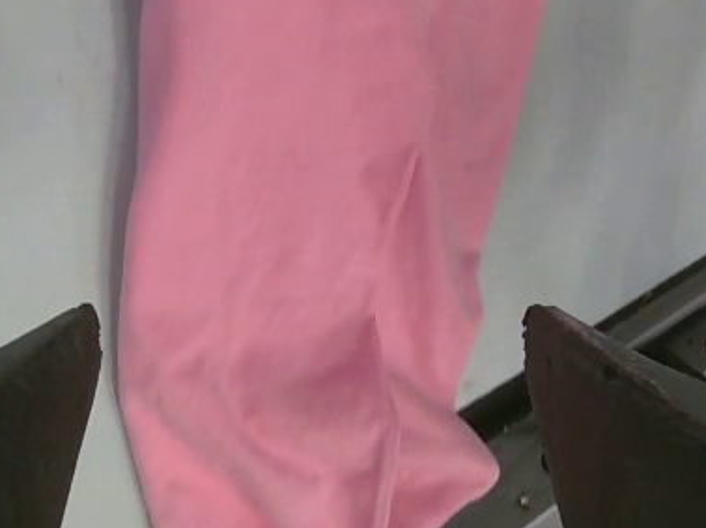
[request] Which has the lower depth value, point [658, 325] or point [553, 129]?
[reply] point [553, 129]
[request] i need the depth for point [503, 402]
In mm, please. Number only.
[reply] 481
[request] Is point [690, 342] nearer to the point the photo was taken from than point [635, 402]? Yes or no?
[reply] No.
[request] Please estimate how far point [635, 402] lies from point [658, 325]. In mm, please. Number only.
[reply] 498
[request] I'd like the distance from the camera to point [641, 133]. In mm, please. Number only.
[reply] 437
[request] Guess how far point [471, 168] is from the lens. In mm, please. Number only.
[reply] 350
